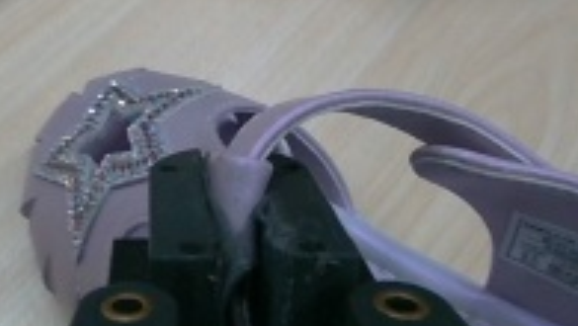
Depth check: is point 428,306 in front of point 546,105 from the camera's point of view? (Y/N)
Answer: Y
distance from camera to point 247,309?
Answer: ~9.2 cm
Which is nearer to the camera, would you say: point 176,173 or point 194,125?
Answer: point 176,173
